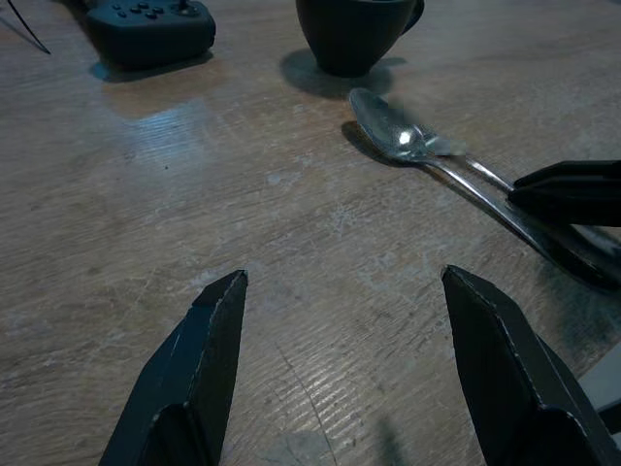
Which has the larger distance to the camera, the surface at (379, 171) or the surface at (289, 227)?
surface at (379, 171)

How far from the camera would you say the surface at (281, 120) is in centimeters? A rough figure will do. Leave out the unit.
27

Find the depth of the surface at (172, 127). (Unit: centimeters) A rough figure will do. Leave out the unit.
25

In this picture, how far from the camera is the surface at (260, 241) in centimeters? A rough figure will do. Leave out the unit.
20

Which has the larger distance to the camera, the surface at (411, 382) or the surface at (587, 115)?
surface at (587, 115)

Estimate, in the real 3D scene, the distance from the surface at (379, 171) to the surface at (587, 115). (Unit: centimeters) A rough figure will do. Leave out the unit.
21

